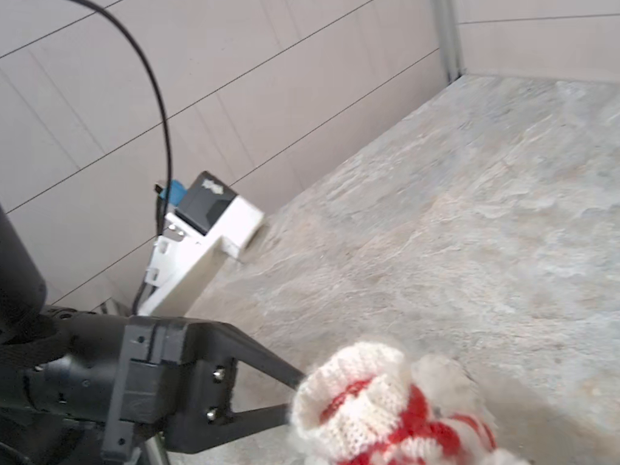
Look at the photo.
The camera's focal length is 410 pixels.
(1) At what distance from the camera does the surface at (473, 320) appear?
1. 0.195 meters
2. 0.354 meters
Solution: 2. 0.354 meters
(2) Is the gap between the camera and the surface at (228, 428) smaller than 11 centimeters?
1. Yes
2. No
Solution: 2. No
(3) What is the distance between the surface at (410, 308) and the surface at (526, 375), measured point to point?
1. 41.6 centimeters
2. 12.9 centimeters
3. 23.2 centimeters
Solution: 2. 12.9 centimeters
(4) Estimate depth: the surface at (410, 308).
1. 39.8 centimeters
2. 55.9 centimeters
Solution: 1. 39.8 centimeters
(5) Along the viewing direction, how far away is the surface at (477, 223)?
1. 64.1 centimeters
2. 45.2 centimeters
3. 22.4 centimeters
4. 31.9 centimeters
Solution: 2. 45.2 centimeters
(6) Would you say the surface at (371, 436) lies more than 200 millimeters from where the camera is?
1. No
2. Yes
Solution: 1. No
